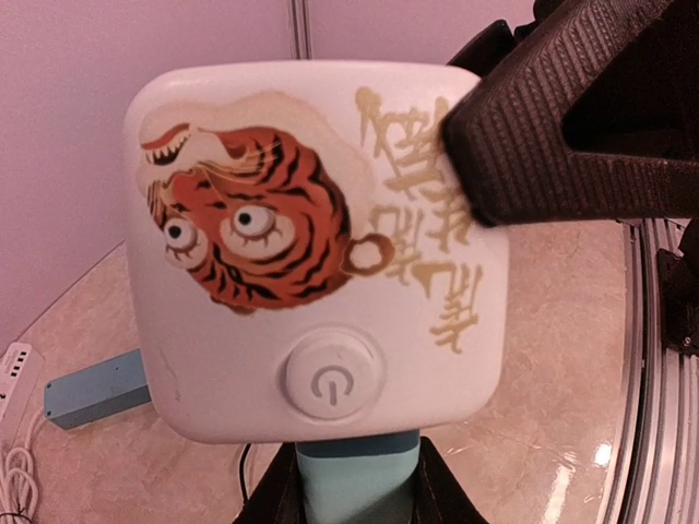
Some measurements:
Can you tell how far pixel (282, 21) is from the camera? about 26.0 inches
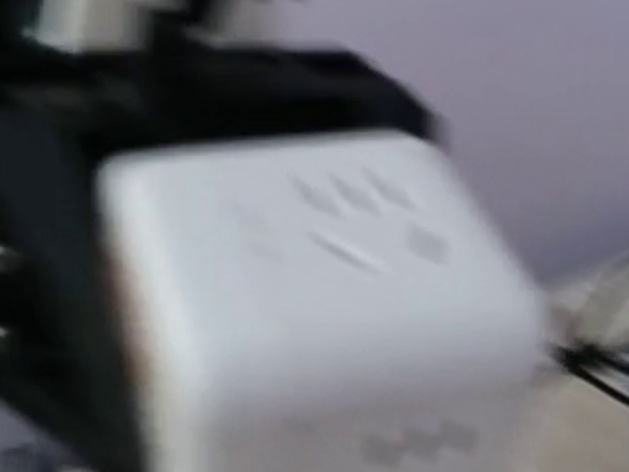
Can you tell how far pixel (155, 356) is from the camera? about 5.5 inches
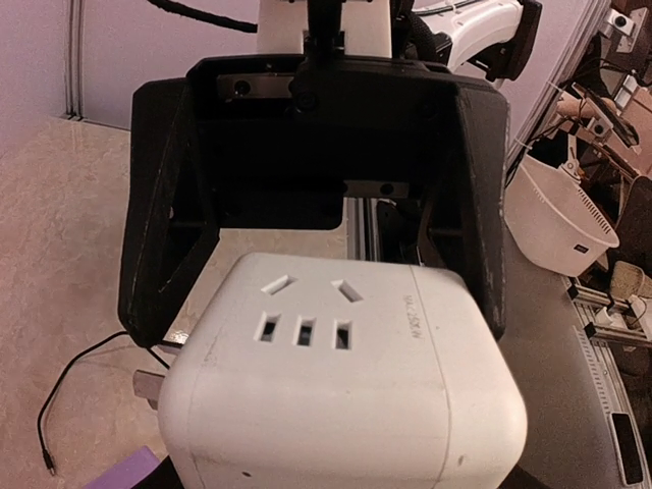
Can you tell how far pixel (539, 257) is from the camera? about 29.1 inches
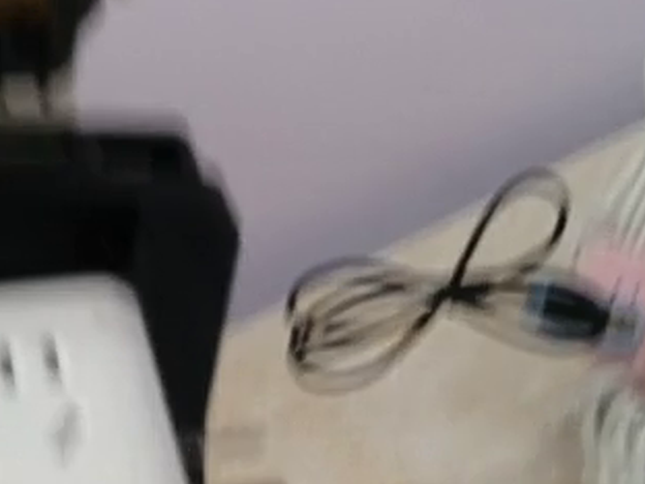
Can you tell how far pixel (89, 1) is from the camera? about 6.1 inches
